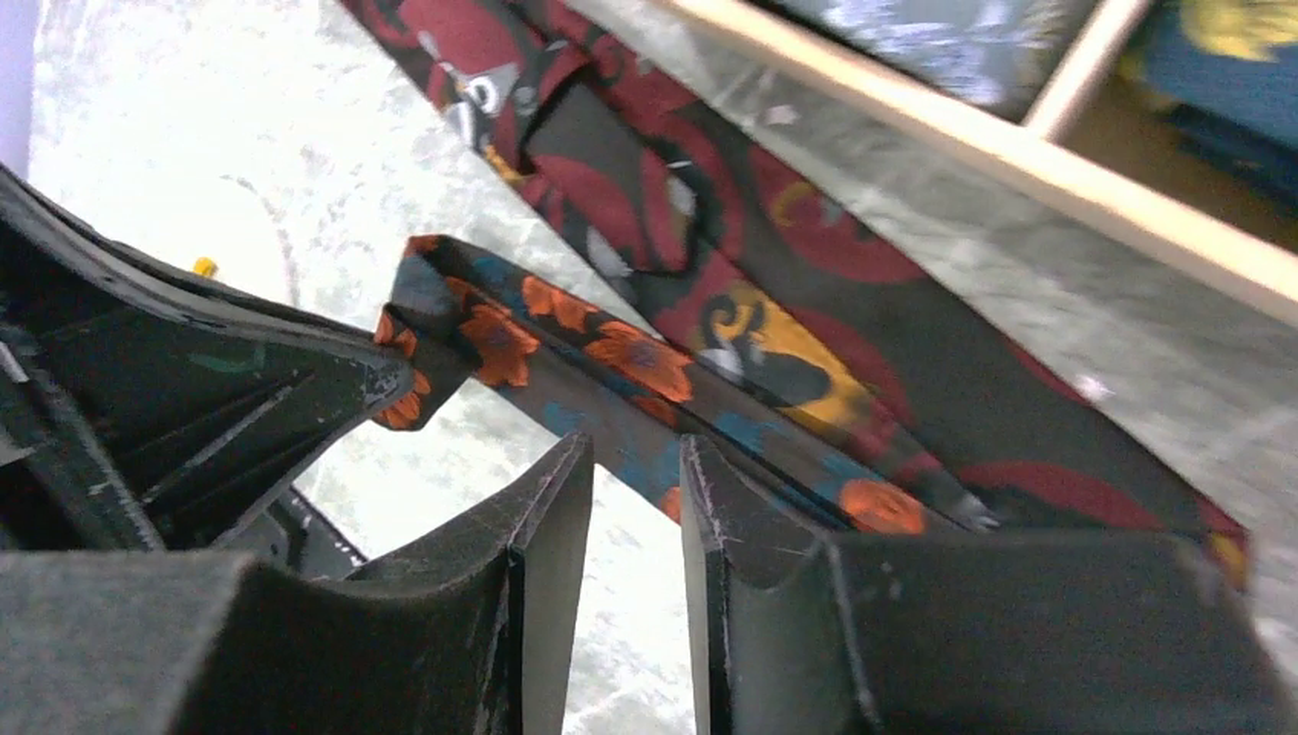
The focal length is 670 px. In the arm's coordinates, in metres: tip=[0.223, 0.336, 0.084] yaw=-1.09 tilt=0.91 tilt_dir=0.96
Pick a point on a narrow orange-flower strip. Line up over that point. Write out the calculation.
Narrow orange-flower strip: pixel (628, 351)
Where the gripper would land: (747, 410)
Offset right in the picture ≈ -0.044 m
Offset up in the picture ≈ 0.016 m
Picture right, in the arm's axes = (cos(yaw), sin(yaw)) = (cos(-1.09), sin(-1.09)) = (0.462, -0.887)
Picture up, in the arm's axes = (-sin(yaw), cos(yaw)) = (0.887, 0.462)
Move = offset right × picture right + offset up × picture up = -0.044 × (0.462, -0.887) + 0.016 × (0.887, 0.462) = (-0.006, 0.046) m
Target = tip + move = (0.223, 0.336) + (-0.006, 0.046) = (0.217, 0.382) m
Distance to move = √((-0.006)² + 0.046²) = 0.046 m
Lined up before the move (within 0.02 m)? 0.046 ≥ 0.02, so no
